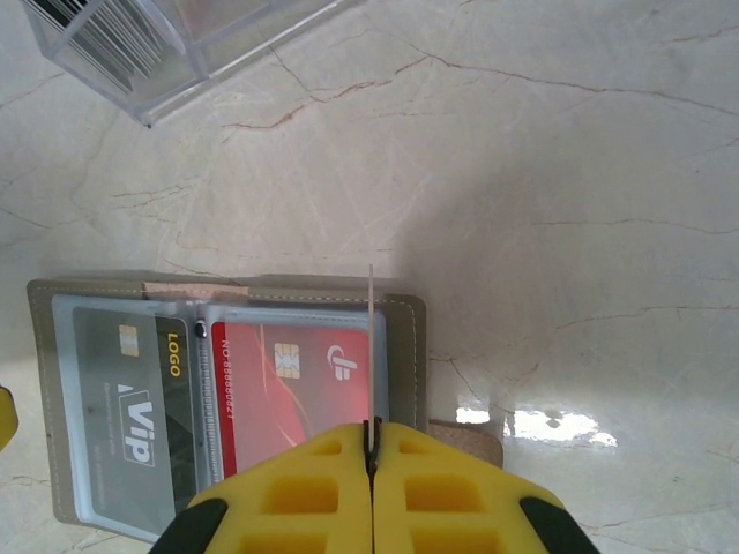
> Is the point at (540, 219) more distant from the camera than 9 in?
nope
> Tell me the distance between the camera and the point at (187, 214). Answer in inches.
I'd say 6.2 in.
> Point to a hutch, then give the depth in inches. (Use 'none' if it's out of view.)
none
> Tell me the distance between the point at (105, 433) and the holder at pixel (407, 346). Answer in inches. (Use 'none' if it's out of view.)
Approximately 4.8 in.
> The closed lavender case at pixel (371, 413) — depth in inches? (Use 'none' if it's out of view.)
none
